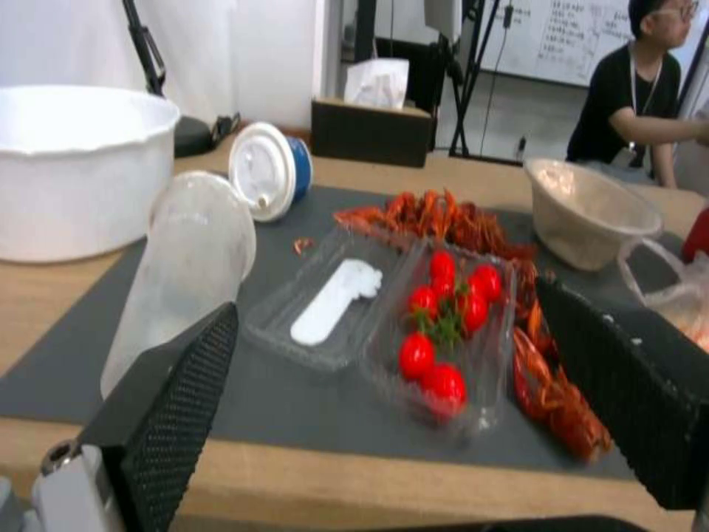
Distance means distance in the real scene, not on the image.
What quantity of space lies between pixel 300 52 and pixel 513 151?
2686 millimetres

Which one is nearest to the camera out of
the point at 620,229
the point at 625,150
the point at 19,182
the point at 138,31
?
the point at 19,182

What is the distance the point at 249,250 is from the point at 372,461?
0.575 ft

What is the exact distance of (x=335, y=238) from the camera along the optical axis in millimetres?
442

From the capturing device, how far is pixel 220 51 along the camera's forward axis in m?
0.77

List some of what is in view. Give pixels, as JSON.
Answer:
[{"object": "clear cup", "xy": [185, 267]}]

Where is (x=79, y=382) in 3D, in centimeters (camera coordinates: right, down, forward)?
(-19.7, 6.0, 25.7)

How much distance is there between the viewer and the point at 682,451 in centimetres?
6.8

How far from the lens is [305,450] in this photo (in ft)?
0.78

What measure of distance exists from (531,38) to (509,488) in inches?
111.97

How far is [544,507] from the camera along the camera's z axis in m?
0.23

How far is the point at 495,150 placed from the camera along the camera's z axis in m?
2.96

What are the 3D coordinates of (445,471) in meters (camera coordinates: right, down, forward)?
(0.061, 0.100, 0.238)

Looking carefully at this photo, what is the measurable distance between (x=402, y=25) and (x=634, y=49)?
4.566ft

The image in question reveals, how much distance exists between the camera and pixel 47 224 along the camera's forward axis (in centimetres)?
33.6

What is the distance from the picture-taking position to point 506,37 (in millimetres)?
2432

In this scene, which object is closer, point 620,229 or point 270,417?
point 270,417

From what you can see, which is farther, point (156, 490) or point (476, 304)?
point (476, 304)
